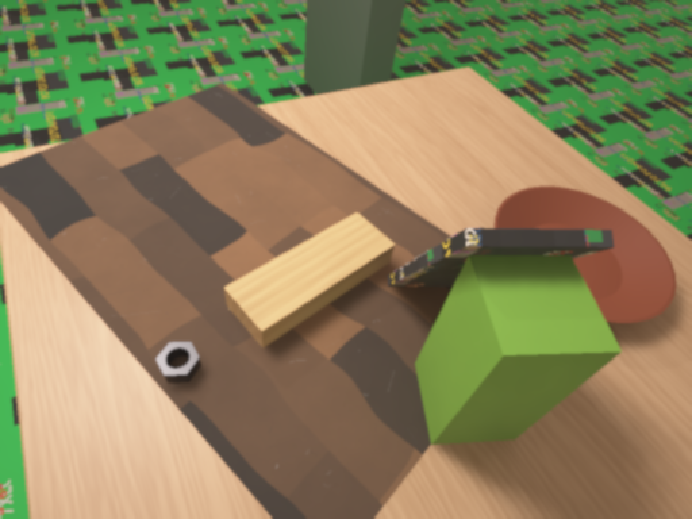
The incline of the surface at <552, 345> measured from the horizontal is 0 degrees.
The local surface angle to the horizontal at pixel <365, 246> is 0 degrees.
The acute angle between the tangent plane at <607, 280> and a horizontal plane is 0 degrees.
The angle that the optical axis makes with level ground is 50 degrees.
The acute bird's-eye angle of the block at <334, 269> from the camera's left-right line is 42 degrees.
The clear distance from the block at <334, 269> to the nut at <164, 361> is 0.04 m.
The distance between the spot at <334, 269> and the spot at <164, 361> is 0.15 m.
